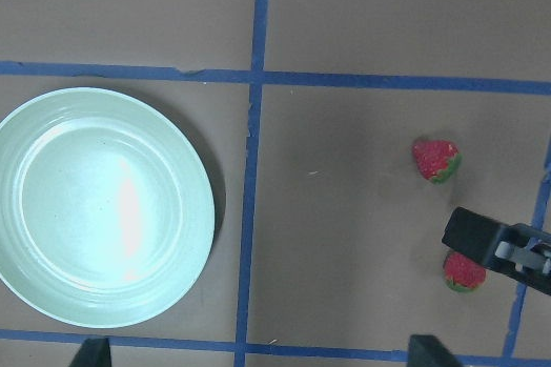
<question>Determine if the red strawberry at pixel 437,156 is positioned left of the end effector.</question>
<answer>no</answer>
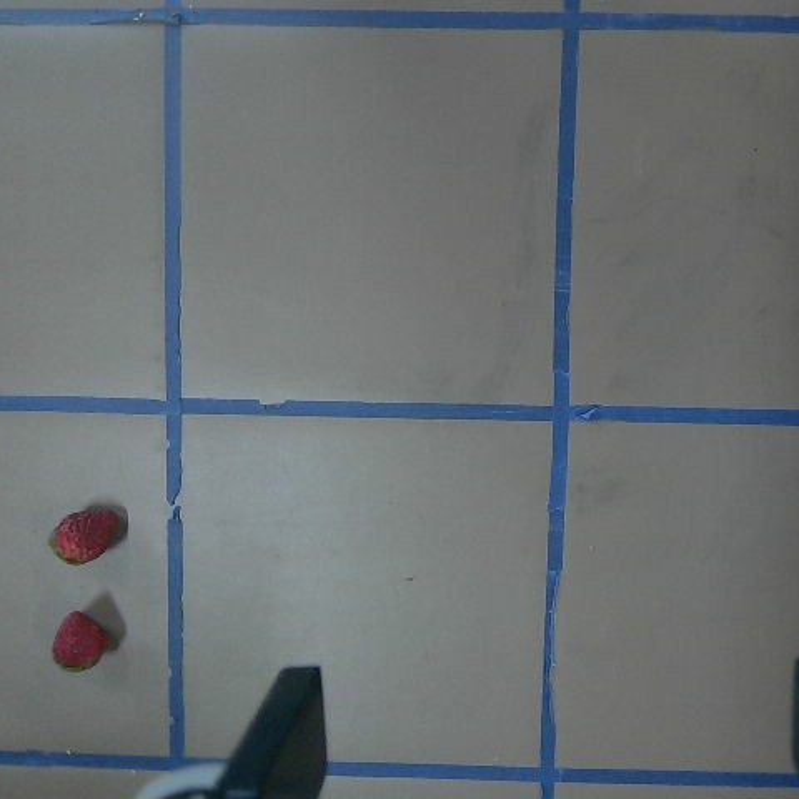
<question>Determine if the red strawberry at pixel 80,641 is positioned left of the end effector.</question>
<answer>yes</answer>
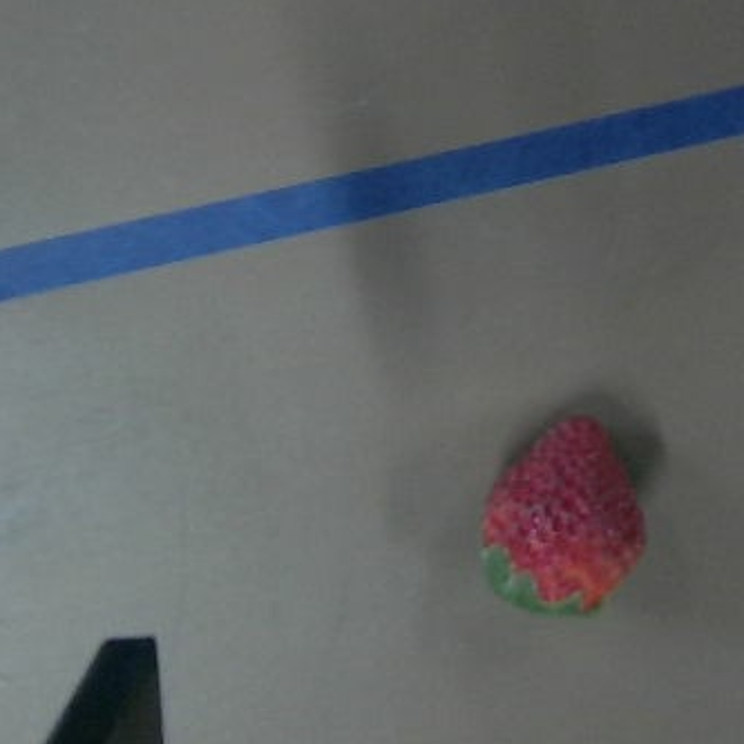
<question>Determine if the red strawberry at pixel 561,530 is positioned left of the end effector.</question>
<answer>no</answer>
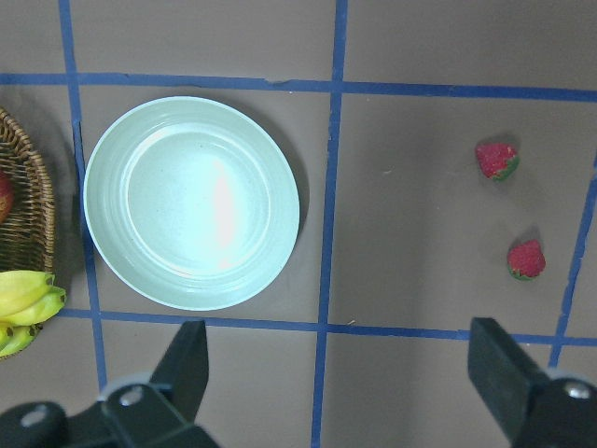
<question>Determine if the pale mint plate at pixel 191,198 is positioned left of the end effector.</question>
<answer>yes</answer>
